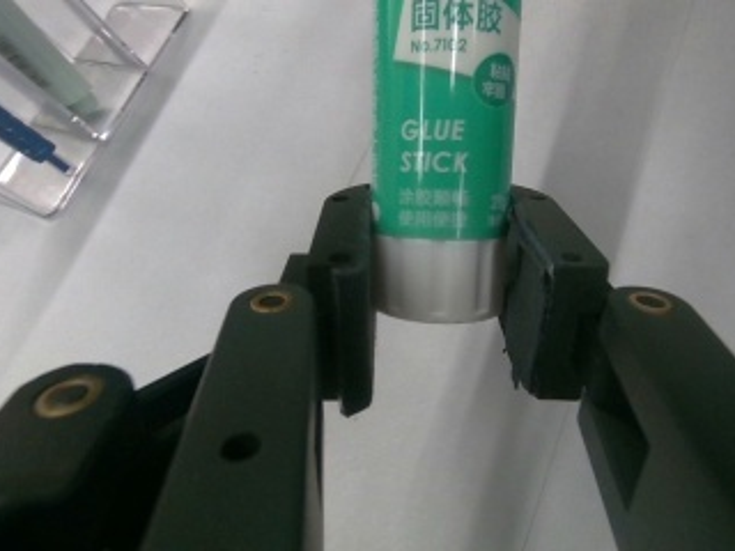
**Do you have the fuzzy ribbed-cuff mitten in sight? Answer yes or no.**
No

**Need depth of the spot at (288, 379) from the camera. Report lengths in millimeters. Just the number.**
63

